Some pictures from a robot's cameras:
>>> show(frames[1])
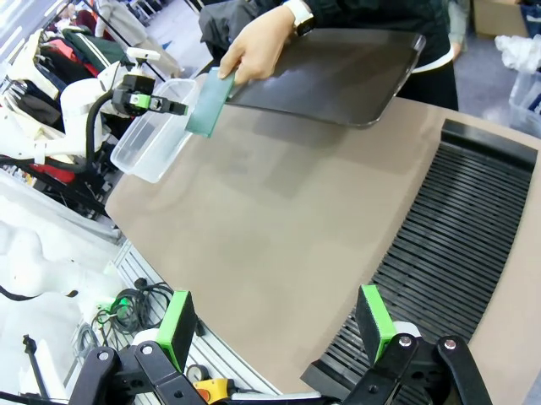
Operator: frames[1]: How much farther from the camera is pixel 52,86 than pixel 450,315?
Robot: 87.7 centimeters
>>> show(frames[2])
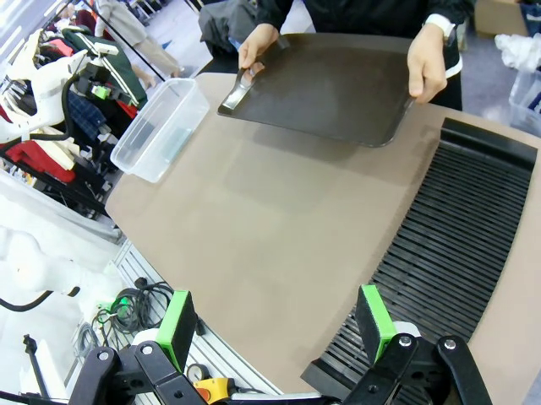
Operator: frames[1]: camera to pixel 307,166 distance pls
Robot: 61.5 centimeters
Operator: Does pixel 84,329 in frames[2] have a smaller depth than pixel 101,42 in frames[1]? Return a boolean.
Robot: true
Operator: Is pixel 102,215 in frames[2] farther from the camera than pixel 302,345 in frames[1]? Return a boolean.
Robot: true
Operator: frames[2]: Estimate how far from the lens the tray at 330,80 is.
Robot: 53.6 centimeters
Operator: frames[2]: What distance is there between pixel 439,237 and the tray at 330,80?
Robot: 34.3 centimeters
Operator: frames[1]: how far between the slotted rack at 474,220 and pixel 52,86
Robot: 181.3 centimeters
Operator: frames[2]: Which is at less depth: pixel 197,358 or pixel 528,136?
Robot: pixel 528,136
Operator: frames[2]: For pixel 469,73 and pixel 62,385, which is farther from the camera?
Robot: pixel 469,73
